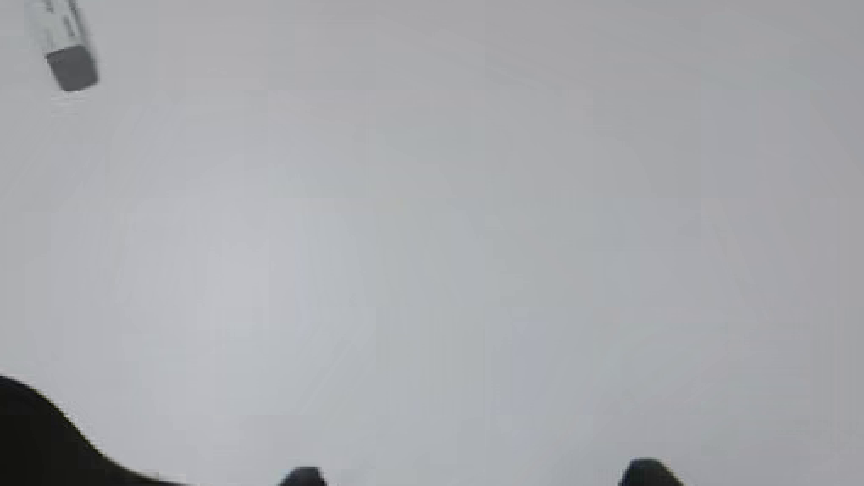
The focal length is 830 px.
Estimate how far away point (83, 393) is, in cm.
30.5
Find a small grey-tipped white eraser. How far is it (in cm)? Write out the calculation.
Location: (61, 33)
Edges: (38, 41), (83, 26)
Apparent span = √((83 − 38)² + (41 − 26)²) = 47 px
Real span ≈ 1.8 cm
Distance = focal length × real span ÷ apparent span = 830 × 1.8 ÷ 47 = 31.8 cm
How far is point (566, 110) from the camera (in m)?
0.353
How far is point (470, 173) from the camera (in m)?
0.341
